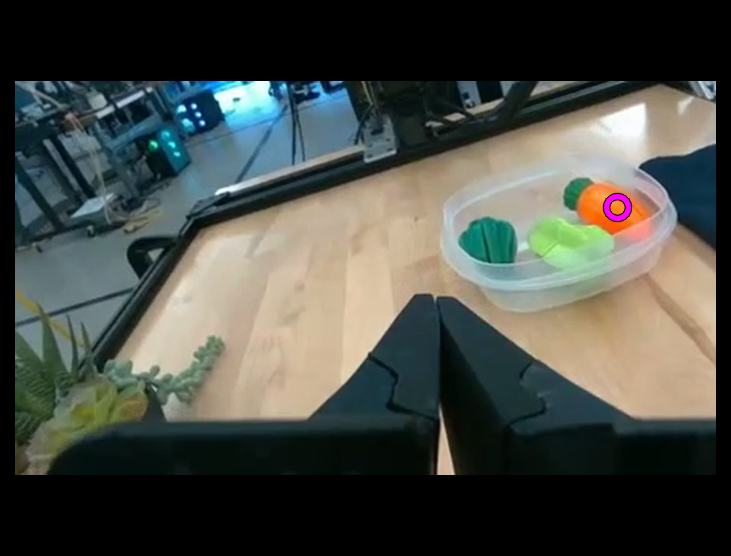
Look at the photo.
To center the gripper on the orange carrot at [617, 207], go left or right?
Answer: right
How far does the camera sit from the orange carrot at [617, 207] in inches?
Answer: 15.4
